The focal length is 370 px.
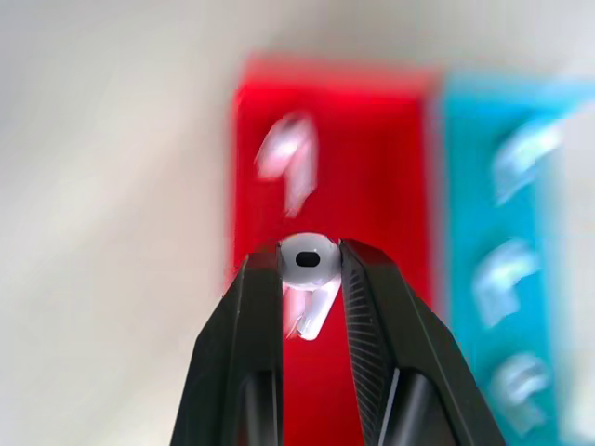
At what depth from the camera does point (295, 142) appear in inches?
7.15

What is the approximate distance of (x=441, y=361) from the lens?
2.37 inches

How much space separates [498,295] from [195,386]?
18.7cm

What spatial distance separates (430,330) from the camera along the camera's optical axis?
0.215 feet

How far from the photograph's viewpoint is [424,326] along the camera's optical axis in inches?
2.58

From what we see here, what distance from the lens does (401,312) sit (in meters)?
0.066

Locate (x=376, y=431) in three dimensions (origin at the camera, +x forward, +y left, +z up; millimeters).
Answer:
(67, -16, -38)

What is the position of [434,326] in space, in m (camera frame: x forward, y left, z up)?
(0.067, -0.026, -0.019)

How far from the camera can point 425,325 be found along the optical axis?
2.59 inches

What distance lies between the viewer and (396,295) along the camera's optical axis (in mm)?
70

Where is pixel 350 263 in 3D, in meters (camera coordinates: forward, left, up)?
(0.086, -0.014, -0.010)

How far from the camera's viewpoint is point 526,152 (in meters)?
0.206

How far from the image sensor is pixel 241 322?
0.064 m

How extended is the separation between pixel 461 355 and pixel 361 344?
19 millimetres
